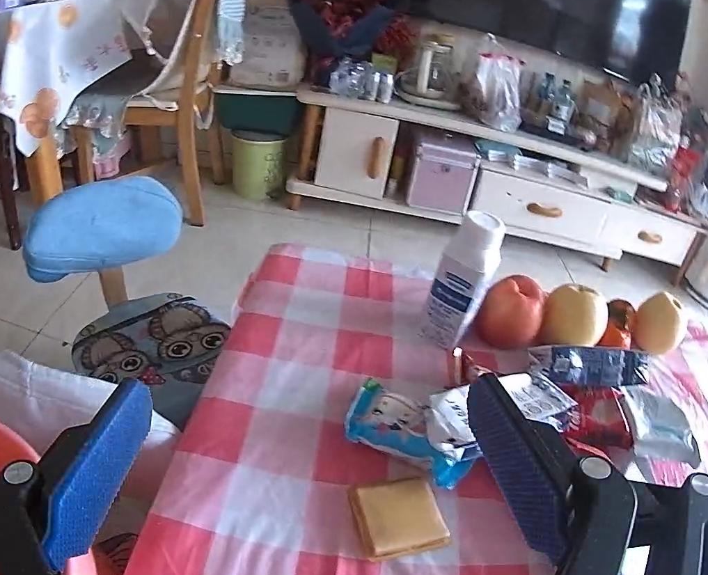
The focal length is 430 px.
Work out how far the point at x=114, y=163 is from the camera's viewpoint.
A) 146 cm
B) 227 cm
A)

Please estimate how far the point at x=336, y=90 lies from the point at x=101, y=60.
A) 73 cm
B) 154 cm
A)

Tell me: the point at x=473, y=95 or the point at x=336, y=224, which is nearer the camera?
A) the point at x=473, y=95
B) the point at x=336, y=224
A)

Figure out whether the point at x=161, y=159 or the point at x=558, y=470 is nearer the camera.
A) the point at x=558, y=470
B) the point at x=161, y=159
A)

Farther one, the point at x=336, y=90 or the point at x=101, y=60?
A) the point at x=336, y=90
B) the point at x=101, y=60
A)

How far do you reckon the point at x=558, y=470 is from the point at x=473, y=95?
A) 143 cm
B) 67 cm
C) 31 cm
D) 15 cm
A)

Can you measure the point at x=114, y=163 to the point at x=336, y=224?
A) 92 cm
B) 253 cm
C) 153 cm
A)

